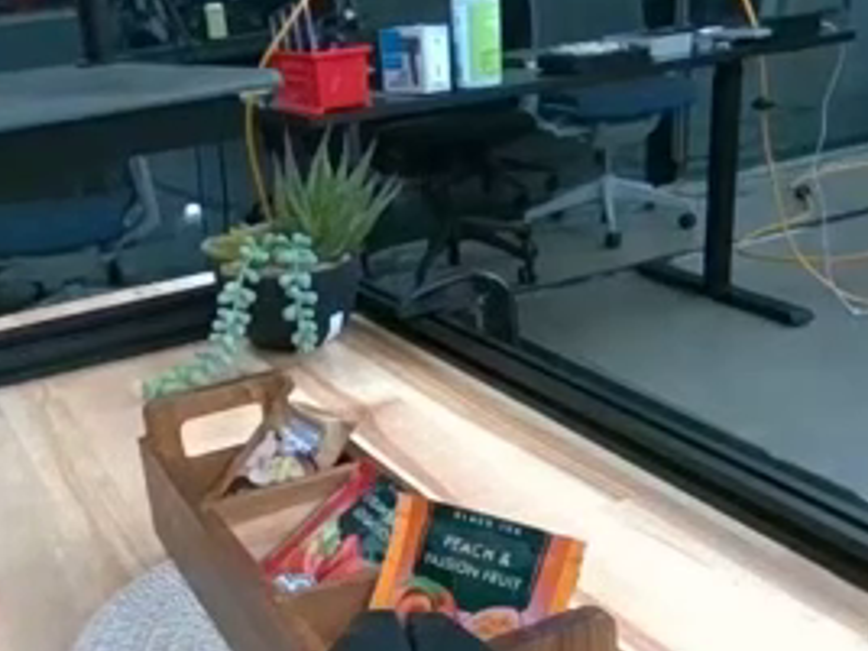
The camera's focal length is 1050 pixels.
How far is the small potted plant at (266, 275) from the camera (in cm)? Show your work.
Physical size ≈ 10.7 cm
Opposite edges: (206, 250), (349, 310)
Size in the image = √((349 - 206)² + (310 - 250)²) = 155 px
Distance = focal length × physical size / size in the image = 1050 × 10.7 / 155 = 72.5 cm
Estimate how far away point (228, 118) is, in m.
1.101
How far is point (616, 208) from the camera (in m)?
4.211
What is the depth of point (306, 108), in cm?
236.8
